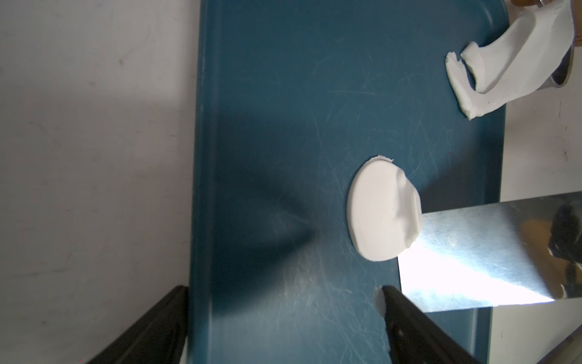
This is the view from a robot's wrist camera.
In the wrist camera image, pointing straight at the dark blue rectangular board at (324, 89) requires the gripper to move up.
The off-center distance of the dark blue rectangular board at (324, 89) from the gripper centerline is 2.2 cm to the right.
The approach-axis offset between the TCP and the dark blue rectangular board at (324, 89) is 6.7 cm.
